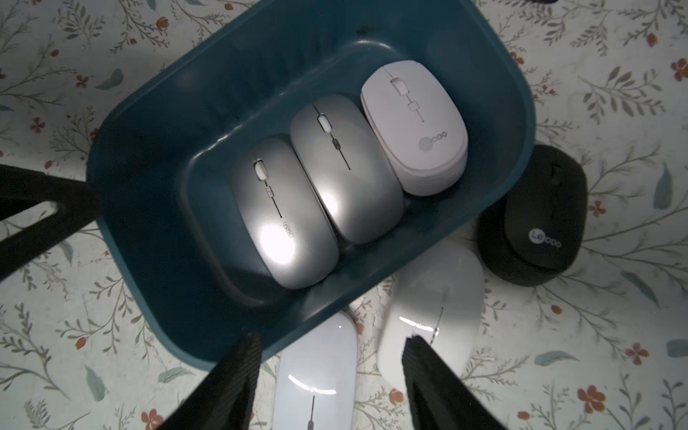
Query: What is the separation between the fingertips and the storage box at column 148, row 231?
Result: 6 in.
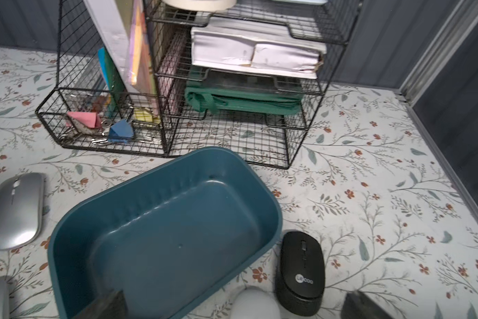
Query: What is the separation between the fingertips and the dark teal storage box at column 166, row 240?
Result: 10 in.
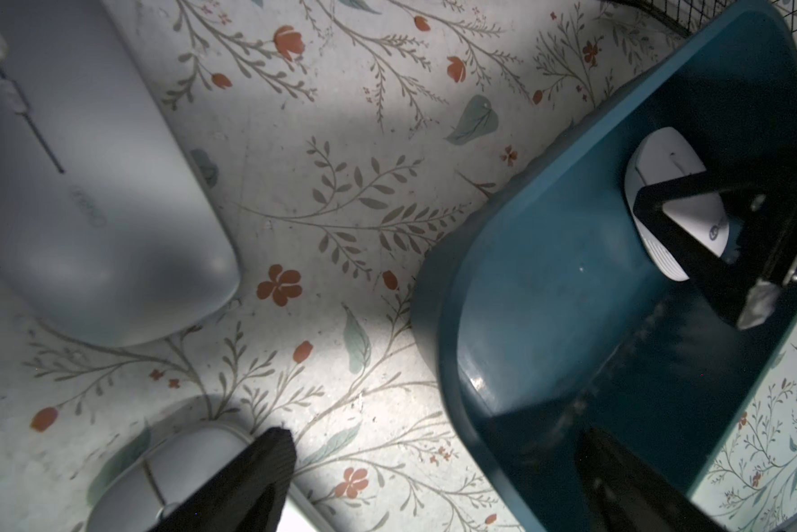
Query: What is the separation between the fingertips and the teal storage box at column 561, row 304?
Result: 5 in.
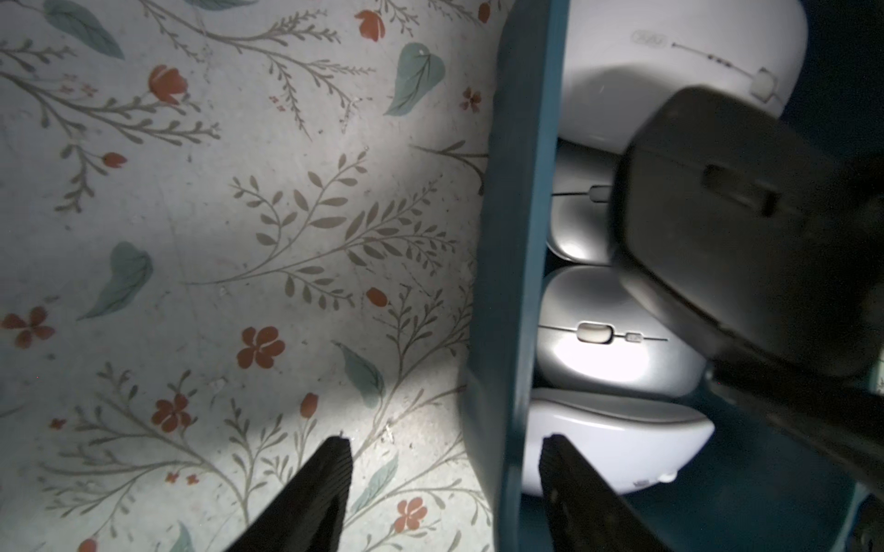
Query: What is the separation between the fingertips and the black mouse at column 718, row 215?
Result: 4 in.
